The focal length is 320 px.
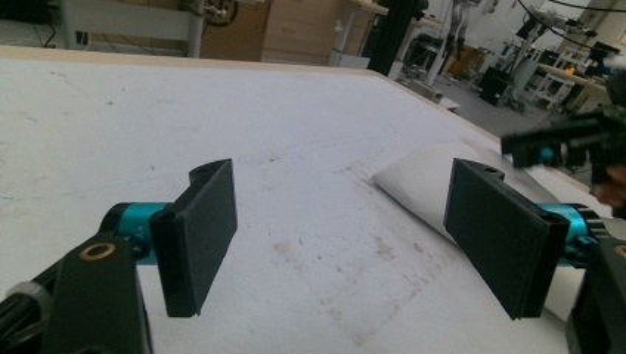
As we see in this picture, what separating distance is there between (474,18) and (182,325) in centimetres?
452.2

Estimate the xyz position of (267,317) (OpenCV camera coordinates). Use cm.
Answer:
(-2.3, 7.0, 15.9)

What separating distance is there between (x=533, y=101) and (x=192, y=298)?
515.2 centimetres

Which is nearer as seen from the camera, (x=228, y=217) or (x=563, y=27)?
(x=228, y=217)

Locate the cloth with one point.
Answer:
[421,183]

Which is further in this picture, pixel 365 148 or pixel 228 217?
pixel 365 148

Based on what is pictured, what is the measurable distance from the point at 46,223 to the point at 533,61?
16.155ft

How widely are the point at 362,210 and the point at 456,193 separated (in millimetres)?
155

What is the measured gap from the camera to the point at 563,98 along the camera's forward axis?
3934 mm

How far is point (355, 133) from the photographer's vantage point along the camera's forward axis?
385 mm

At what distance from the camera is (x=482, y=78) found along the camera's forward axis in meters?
4.05

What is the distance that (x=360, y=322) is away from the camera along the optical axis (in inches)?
6.73

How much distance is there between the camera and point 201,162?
0.25 metres

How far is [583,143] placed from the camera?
0.973 ft

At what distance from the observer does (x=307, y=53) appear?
2760 millimetres

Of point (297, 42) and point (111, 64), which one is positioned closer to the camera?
point (111, 64)

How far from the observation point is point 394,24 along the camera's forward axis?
1.38 m

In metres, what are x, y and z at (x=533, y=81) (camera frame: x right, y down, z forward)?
(2.891, -1.250, 4.169)
